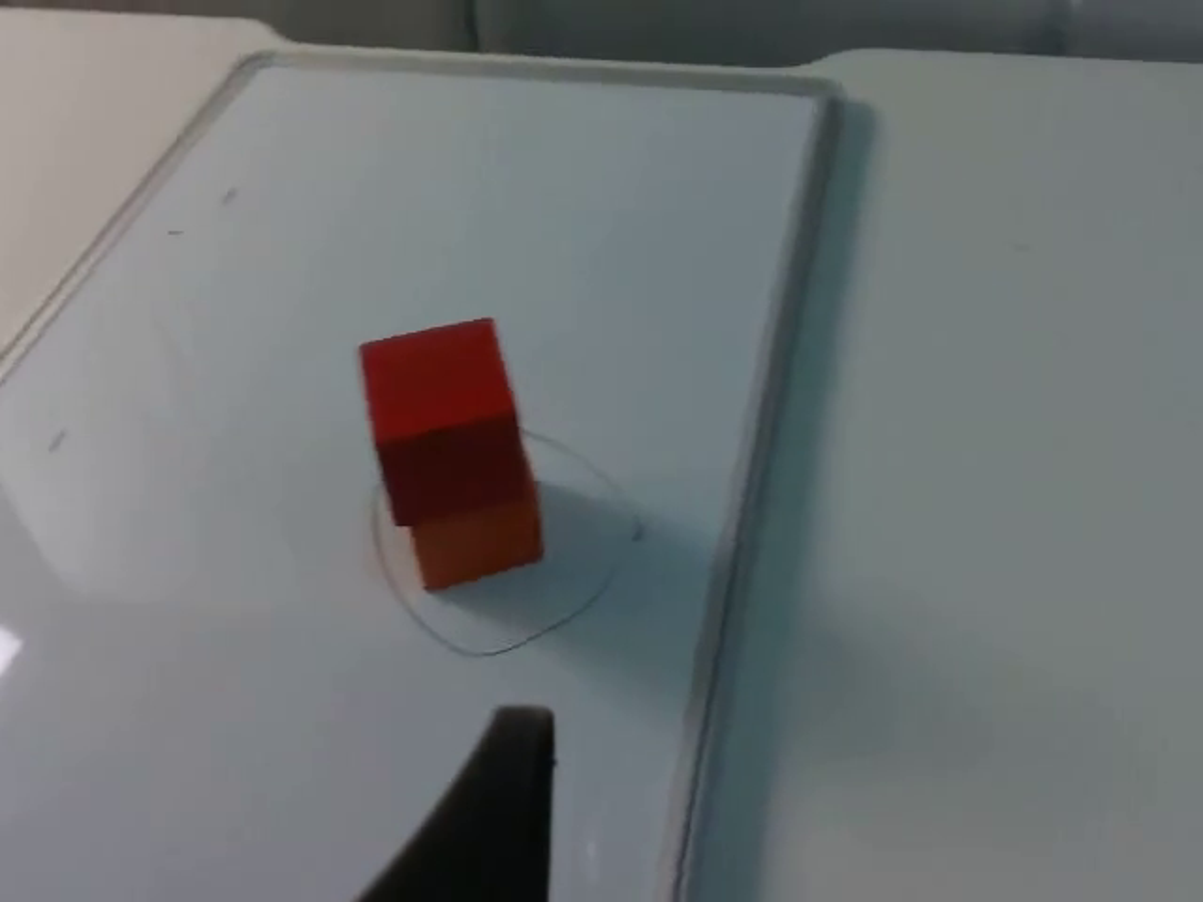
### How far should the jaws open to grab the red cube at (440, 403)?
5 centimetres.

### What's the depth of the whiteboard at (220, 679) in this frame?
44 centimetres.

